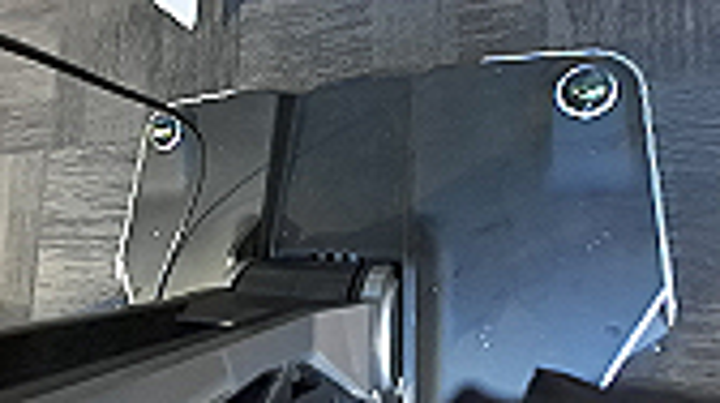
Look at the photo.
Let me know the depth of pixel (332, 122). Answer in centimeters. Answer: Approx. 51.7 centimeters.
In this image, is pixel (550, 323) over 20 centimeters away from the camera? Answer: Yep.
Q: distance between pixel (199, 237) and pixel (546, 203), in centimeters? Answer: Approx. 41.5 centimeters.
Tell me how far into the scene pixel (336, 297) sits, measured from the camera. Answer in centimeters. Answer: Approx. 32.6 centimeters.
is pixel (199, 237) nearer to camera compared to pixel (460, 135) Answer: Nope.
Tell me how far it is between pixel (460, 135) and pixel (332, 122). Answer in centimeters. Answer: Approx. 18.3 centimeters.
